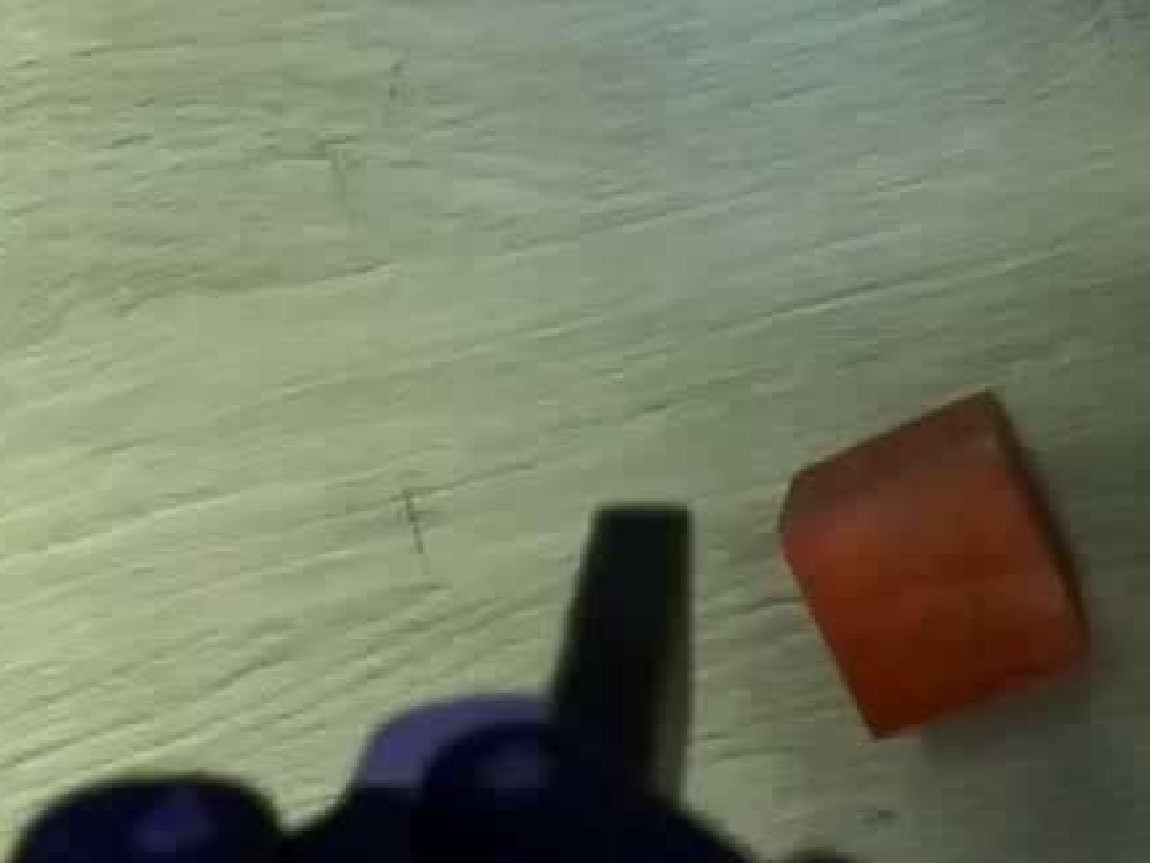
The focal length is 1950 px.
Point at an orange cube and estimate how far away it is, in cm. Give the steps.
Pixel: (935, 579)
Endpoints: (816, 625), (1057, 517)
Span in pixels = √((1057 − 816)² + (625 − 517)²) = 264 px
True span ≈ 4.2 cm
Distance from the camera = focal length × true span ÷ span in pixels = 1950 × 4.2 ÷ 264 = 31.0 cm
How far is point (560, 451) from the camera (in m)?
0.350
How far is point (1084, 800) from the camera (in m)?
0.357
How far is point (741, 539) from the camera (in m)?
0.351
